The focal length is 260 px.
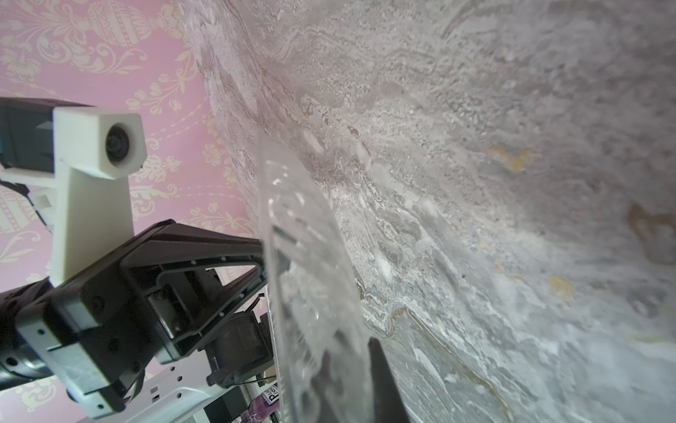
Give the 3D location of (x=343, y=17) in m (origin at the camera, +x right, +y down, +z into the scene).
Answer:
(0.003, -0.098, 0.141)

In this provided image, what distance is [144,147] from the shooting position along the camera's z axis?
0.165 m

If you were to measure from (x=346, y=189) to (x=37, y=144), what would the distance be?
16.4cm

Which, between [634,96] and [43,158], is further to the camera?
[43,158]

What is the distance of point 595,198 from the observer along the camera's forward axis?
0.075 metres

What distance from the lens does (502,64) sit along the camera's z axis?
84 millimetres

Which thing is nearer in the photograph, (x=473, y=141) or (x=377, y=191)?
(x=473, y=141)

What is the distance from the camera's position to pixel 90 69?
54.3 centimetres

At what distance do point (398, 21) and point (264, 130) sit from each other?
0.239 m

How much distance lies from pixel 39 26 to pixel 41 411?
2.396 ft

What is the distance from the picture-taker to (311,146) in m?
0.227

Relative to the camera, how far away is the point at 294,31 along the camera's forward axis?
7.41 inches

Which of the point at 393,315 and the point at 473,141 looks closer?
the point at 473,141

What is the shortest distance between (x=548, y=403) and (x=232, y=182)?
2.305ft

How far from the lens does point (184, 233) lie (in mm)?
173

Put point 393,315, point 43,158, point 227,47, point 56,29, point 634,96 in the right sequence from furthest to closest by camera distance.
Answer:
1. point 56,29
2. point 227,47
3. point 393,315
4. point 43,158
5. point 634,96

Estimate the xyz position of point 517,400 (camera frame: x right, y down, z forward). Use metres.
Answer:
(0.088, 0.086, 0.127)

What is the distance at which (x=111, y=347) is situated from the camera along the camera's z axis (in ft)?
0.473

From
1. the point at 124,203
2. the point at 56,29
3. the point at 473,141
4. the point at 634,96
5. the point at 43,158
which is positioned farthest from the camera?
the point at 56,29

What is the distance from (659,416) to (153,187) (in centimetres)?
75.3

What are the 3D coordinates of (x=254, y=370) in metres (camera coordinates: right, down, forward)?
(-0.120, 0.216, 0.400)

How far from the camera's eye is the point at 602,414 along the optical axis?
0.095 metres
